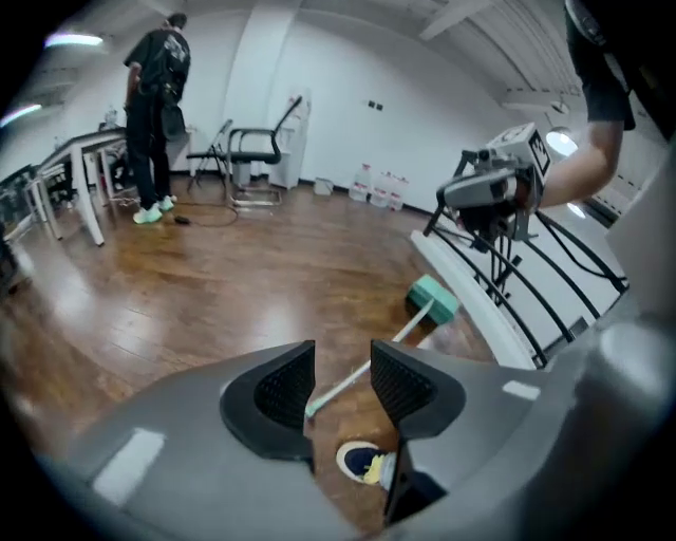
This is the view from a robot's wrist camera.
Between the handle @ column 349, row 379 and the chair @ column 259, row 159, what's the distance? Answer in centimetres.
roughly 142.0 centimetres
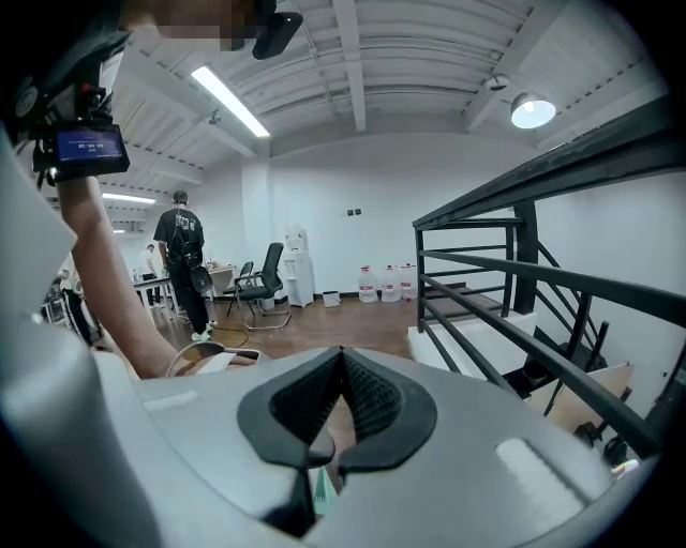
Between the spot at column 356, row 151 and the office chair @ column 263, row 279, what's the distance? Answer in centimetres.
roughly 218.3 centimetres
